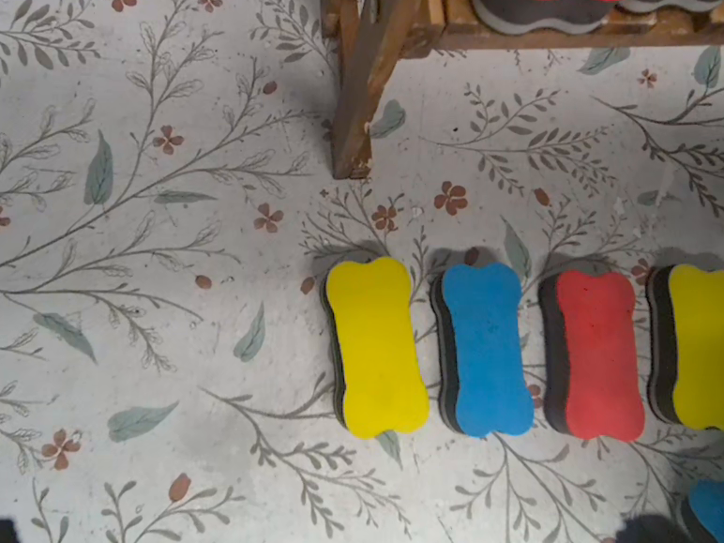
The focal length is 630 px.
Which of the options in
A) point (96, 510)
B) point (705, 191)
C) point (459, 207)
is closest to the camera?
point (96, 510)

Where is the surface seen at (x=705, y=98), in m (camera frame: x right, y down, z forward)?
(0.186, -0.091, 0.355)

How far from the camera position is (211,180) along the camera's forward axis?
302 millimetres

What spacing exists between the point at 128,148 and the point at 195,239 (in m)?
0.06

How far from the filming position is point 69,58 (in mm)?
298

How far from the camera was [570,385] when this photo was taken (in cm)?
29.9

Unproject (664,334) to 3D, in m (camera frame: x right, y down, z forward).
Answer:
(0.141, 0.025, 0.319)

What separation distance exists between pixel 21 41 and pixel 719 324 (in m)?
0.36

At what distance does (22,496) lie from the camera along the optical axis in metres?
0.27

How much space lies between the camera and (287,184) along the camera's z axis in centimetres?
30.8

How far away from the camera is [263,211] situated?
0.30 metres

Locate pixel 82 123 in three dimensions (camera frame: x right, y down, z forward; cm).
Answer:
(-13.8, -6.9, 29.4)

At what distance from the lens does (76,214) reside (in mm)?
289

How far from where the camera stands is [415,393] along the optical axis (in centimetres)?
28.7

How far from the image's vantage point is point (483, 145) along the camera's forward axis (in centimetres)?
32.9

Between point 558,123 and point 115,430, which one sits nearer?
point 115,430

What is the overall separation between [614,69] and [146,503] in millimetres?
311

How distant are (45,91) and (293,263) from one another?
0.15 m

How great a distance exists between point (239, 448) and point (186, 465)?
0.02 metres

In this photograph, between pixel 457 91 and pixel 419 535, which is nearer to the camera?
pixel 419 535

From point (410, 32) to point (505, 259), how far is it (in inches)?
6.67

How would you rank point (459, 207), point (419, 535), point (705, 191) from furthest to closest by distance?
point (705, 191), point (459, 207), point (419, 535)
